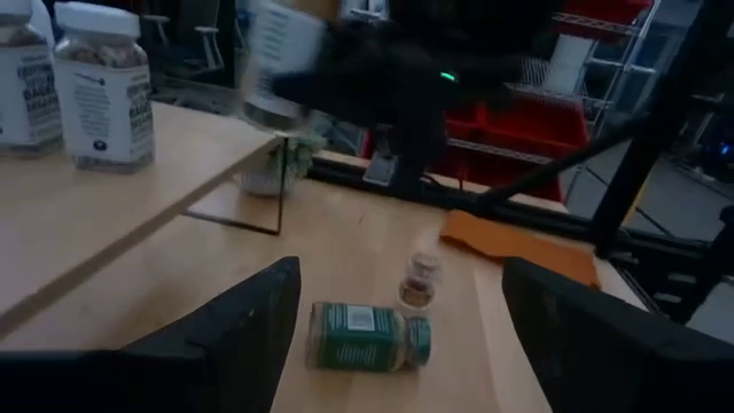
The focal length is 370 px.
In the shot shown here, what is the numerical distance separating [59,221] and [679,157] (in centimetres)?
657.0

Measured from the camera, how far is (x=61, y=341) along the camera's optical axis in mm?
301

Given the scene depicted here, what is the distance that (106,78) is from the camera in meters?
0.237

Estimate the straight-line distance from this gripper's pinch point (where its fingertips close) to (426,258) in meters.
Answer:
0.304

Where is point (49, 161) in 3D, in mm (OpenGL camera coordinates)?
(-232, 36, -267)

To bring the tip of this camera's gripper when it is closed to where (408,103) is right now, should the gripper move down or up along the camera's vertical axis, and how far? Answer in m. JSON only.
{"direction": "up", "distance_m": 0.086}

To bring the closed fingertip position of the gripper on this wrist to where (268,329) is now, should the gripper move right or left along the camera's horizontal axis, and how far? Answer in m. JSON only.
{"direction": "left", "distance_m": 0.032}

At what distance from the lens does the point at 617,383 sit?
2.56 inches

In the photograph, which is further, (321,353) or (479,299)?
(479,299)

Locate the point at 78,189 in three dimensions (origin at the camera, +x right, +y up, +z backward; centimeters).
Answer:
(-18.9, 1.3, -23.9)

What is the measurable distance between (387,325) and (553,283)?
0.256 metres

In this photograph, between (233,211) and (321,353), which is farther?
(233,211)

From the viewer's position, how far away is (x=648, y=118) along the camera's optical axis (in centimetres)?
56.3

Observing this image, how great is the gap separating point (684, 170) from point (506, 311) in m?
5.889

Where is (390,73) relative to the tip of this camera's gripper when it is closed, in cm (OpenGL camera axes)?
(0.3, 10.4, -12.1)

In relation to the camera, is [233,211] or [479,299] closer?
[479,299]

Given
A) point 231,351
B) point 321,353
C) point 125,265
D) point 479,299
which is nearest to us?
point 231,351

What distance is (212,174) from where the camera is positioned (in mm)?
297

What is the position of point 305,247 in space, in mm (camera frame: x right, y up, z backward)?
(-84, -49, -492)

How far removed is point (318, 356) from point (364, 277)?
152 mm

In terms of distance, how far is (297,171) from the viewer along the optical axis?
57.3 centimetres

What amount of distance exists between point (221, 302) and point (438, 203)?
24.55 inches

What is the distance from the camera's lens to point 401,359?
1.070ft

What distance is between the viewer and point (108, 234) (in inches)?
8.03

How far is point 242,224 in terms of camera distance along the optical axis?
51.0cm

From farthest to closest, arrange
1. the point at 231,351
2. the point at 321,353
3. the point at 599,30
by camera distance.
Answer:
the point at 599,30, the point at 321,353, the point at 231,351

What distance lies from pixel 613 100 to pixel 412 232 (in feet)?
6.426
